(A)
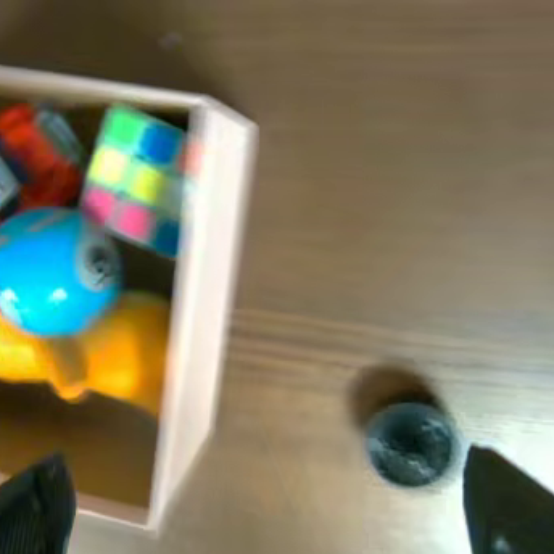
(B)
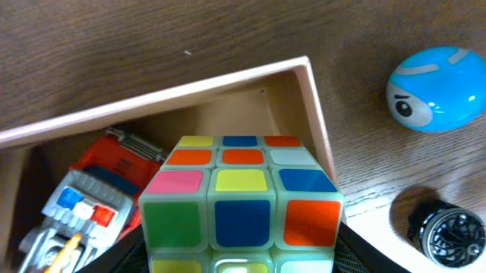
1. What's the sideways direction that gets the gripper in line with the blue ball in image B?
Right
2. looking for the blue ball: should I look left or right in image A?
Left
